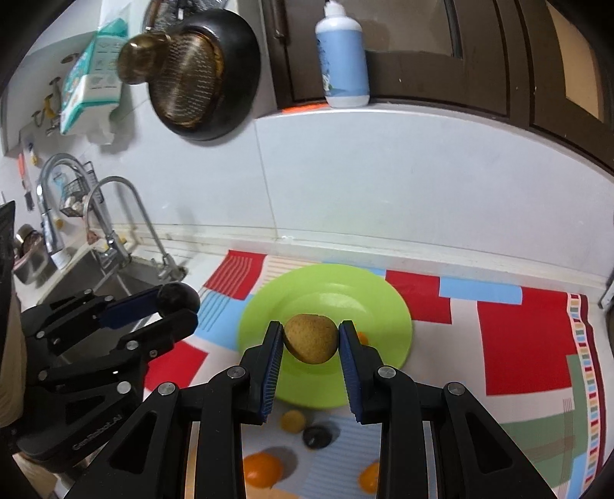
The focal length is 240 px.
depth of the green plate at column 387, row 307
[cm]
29.3 centimetres

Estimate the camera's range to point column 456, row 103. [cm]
22.5 centimetres

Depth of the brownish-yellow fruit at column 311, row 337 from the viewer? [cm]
10.9 centimetres

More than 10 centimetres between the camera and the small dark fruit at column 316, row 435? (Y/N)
Y

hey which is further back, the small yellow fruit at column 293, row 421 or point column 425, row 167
point column 425, row 167

